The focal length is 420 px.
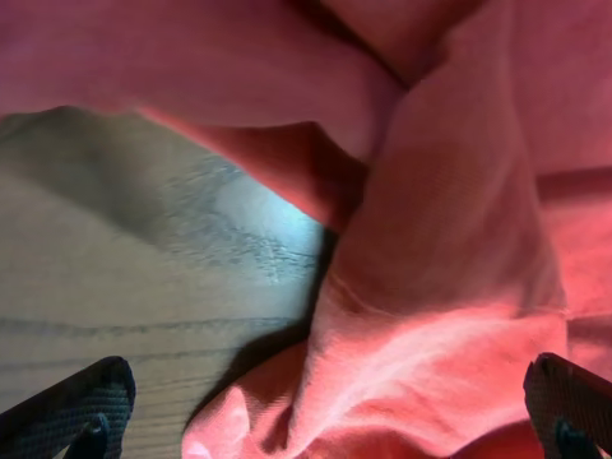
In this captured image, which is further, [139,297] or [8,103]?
[139,297]

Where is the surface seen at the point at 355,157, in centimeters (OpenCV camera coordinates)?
(1.2, -1.7, 9.8)

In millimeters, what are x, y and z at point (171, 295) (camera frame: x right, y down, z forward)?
(-41, 20, 130)

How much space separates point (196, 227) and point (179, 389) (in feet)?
0.23

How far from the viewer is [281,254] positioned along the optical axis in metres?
0.12

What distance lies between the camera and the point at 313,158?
103mm

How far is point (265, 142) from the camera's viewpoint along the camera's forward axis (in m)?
0.10

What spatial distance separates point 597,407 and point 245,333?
0.323 ft

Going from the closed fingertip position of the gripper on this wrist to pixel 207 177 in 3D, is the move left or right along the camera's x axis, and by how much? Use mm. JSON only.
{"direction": "left", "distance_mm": 30}

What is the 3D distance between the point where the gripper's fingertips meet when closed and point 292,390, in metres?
0.04

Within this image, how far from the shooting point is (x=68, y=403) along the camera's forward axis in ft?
0.25

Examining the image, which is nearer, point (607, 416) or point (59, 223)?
point (607, 416)

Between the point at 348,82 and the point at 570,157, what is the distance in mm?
60

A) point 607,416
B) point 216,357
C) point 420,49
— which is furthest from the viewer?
point 216,357

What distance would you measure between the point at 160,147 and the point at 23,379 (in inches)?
4.31

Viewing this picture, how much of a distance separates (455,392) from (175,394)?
9.9 cm

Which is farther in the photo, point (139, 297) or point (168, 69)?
point (139, 297)

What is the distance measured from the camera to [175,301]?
5.18 inches

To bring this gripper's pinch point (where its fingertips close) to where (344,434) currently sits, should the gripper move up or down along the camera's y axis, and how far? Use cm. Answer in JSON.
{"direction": "down", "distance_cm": 4.2}

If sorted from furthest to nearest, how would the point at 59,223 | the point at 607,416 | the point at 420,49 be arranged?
1. the point at 59,223
2. the point at 420,49
3. the point at 607,416

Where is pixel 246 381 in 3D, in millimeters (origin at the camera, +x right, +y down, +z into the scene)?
(-20, 52, 142)

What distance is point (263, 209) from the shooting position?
0.372 feet

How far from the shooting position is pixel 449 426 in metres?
0.14

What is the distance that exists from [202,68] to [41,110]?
4.2cm

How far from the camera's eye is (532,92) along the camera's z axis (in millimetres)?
92

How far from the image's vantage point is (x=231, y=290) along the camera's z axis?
0.13 m

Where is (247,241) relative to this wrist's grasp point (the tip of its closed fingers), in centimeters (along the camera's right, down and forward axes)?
(-2.1, -3.0, 2.4)
